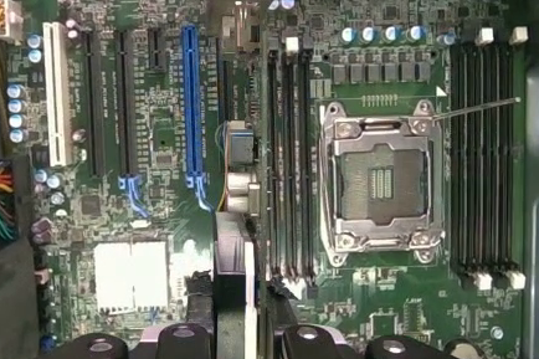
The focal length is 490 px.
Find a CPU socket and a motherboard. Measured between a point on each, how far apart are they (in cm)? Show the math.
CPU socket: at (379, 191), depth ≈ 30.3 cm
Motherboard: at (340, 106), depth ≈ 30.2 cm
Difference in the image plane ≈ 5.8 cm
Depth difference = 30.3 - 30.2 = 0.1 cm
Distance = √(difference in the image plane² + depth difference²) = √(5.8² + 0.1²) = 5.8 cm
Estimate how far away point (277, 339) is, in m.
0.111
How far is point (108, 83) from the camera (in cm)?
30.3
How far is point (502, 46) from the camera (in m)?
0.292
